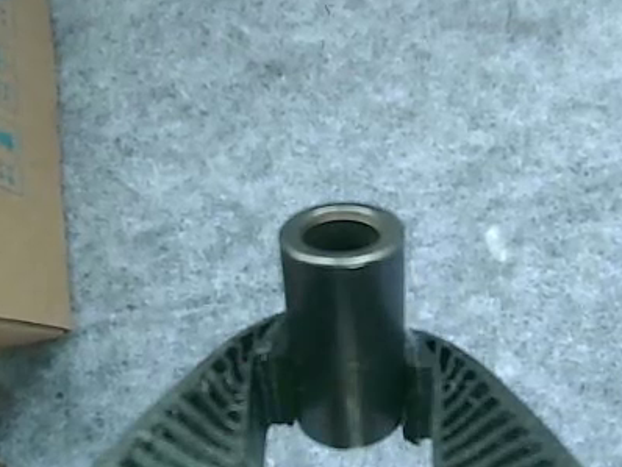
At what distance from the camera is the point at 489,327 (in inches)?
6.67

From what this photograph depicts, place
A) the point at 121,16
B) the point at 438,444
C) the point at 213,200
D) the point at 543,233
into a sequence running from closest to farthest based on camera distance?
1. the point at 438,444
2. the point at 543,233
3. the point at 213,200
4. the point at 121,16

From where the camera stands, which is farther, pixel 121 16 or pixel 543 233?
pixel 121 16

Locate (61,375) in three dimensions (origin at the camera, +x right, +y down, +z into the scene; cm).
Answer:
(-6.4, 3.7, 19.4)

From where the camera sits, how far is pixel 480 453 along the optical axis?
92 mm

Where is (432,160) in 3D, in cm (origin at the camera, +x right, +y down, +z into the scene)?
(3.2, -1.9, 18.2)

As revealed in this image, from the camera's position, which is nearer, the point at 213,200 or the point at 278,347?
the point at 278,347

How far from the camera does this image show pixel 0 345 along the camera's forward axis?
0.644 ft

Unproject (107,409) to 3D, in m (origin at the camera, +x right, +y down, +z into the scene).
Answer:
(-0.051, 0.045, 0.189)

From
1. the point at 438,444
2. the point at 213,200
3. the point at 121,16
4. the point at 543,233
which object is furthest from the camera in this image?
the point at 121,16

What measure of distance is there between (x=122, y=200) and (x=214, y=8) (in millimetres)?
62

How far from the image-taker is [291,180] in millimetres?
190

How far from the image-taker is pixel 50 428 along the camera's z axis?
0.192 metres

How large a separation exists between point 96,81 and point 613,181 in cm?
14.7

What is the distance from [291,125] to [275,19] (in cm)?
3.3

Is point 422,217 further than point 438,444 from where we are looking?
Yes

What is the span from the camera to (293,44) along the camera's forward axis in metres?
0.199

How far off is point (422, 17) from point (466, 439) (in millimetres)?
131

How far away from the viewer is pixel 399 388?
11.5 cm

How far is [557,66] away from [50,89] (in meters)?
0.141

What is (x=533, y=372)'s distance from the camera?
0.165 m

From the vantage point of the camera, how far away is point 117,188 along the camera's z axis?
0.203 metres

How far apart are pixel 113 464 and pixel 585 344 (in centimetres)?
11.5
